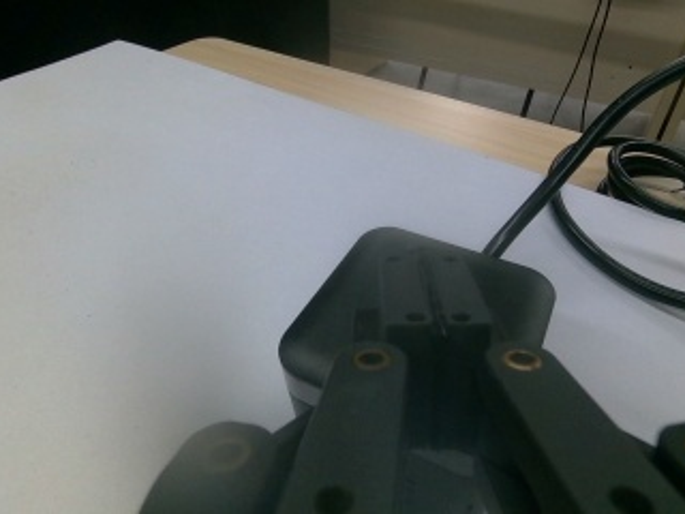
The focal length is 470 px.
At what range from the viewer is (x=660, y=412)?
0.500 feet

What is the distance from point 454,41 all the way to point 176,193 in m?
1.304

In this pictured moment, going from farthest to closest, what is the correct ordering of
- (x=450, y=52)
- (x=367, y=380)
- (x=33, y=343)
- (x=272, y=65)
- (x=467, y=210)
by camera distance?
(x=450, y=52) → (x=272, y=65) → (x=467, y=210) → (x=33, y=343) → (x=367, y=380)

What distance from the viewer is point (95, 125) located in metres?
0.337

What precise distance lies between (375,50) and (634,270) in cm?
147.8

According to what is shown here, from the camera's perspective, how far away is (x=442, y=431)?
7.9 centimetres

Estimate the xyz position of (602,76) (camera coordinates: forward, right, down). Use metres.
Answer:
(1.178, 0.689, -0.479)

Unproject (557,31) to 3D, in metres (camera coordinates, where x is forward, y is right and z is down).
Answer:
(1.171, 0.563, -0.591)

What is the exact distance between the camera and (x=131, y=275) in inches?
8.73

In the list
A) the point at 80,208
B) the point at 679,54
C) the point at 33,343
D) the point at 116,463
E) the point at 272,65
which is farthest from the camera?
the point at 679,54

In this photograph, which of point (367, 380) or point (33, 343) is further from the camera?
point (33, 343)

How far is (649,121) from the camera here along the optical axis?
46.50 inches

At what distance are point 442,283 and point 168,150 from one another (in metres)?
0.260

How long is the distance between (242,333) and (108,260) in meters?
0.086

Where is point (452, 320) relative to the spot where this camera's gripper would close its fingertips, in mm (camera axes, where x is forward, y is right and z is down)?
(-34, 2, 4)

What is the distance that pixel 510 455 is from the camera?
0.209ft

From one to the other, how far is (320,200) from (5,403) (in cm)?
15.8

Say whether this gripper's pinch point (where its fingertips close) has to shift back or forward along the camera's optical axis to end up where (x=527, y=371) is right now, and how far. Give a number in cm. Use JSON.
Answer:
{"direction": "back", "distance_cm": 4.7}

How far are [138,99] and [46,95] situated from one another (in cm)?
7.8

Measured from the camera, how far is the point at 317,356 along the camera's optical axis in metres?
0.108

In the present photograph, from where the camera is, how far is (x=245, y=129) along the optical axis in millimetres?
319

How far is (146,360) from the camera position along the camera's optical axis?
186 millimetres

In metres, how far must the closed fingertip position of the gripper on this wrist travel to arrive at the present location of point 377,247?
0.022

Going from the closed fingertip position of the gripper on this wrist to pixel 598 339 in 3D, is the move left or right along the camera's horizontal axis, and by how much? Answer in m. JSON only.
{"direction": "right", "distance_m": 0.084}

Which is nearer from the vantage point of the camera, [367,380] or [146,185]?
[367,380]

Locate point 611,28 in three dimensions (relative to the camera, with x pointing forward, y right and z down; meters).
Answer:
(1.103, 0.668, -0.568)

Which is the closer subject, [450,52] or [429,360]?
[429,360]
